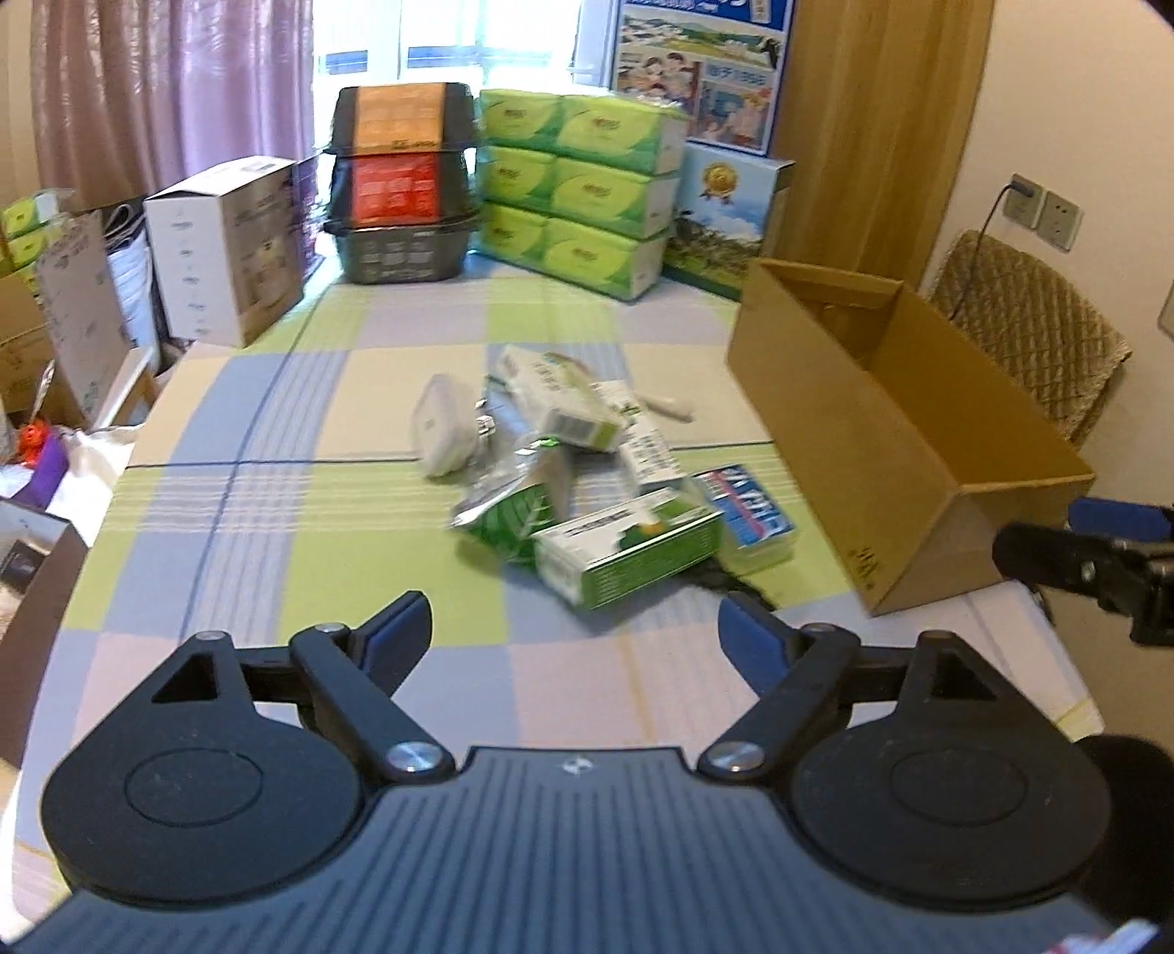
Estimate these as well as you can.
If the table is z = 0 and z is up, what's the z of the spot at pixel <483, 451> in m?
0.025 meters.
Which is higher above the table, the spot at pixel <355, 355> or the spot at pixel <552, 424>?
The spot at pixel <552, 424>.
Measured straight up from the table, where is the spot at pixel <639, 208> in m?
0.128 meters.
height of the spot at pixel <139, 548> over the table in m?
0.000 meters.
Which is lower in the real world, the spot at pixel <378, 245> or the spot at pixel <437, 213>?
The spot at pixel <378, 245>.
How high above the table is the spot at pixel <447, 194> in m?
0.120 meters.
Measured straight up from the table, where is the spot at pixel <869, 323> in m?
0.074 meters.
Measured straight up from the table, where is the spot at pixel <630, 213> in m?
0.119 meters.
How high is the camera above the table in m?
0.295 meters.
